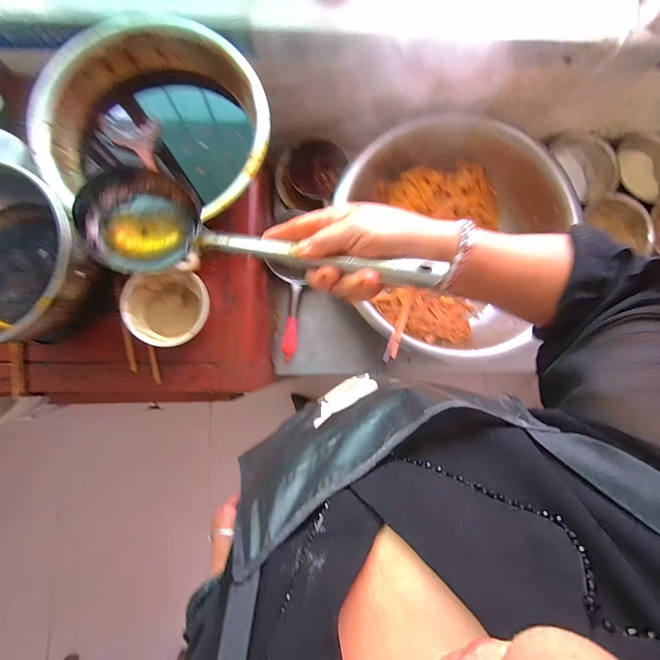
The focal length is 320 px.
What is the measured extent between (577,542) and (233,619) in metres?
0.216

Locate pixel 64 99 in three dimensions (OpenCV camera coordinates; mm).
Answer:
(-423, -367, 516)

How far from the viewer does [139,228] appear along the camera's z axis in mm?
372

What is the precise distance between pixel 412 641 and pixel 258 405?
4.779 ft

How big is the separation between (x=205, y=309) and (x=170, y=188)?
21.1 centimetres

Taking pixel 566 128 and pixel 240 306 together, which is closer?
pixel 240 306

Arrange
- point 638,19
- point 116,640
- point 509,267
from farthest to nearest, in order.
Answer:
point 116,640 → point 638,19 → point 509,267

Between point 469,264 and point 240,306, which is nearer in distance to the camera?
point 469,264

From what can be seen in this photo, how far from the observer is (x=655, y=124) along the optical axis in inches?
32.89

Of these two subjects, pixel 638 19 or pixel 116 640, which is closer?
pixel 638 19

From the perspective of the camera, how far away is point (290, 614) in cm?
19.2

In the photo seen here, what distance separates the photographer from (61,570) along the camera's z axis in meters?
1.394

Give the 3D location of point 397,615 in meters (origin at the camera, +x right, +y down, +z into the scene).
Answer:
(0.033, 0.142, 0.161)

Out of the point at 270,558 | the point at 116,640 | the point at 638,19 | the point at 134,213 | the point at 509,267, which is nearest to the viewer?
the point at 270,558

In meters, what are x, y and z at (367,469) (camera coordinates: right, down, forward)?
(0.027, 0.100, 0.232)

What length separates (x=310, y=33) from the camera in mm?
444

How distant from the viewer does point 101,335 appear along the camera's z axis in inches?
22.24

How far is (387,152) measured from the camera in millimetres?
688

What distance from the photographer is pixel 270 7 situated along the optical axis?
0.538 meters

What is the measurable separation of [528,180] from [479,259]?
2.143 ft

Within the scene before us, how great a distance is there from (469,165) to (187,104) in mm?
909

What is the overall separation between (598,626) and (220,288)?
1.953 ft

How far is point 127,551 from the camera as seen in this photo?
1529 millimetres
